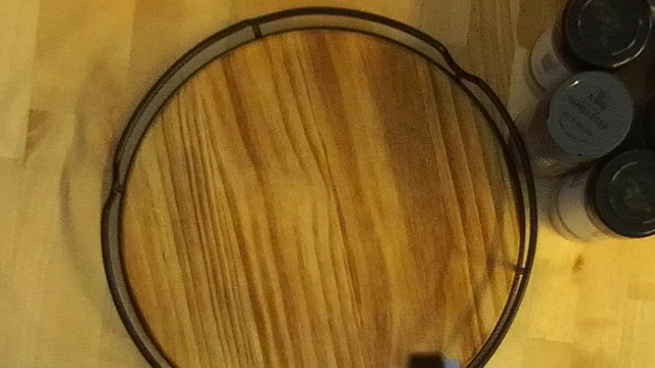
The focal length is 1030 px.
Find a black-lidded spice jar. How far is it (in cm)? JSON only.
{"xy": [621, 194], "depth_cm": 49.9}
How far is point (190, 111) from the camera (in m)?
0.584
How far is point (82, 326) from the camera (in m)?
0.617
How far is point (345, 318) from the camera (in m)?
0.588
